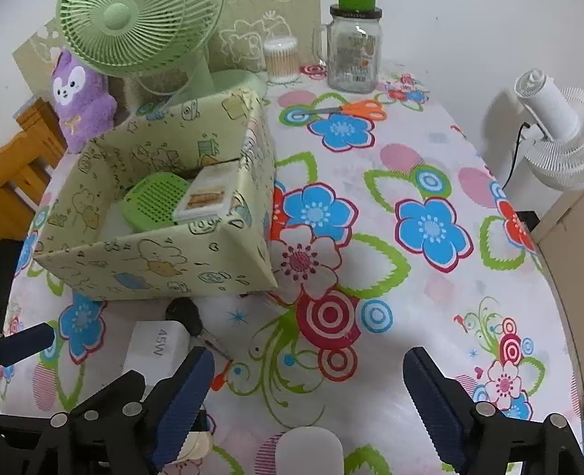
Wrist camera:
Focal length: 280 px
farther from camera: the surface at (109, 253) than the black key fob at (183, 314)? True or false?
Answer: false
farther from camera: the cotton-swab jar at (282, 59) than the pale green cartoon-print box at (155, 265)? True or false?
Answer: true
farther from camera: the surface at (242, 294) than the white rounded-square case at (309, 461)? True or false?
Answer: true
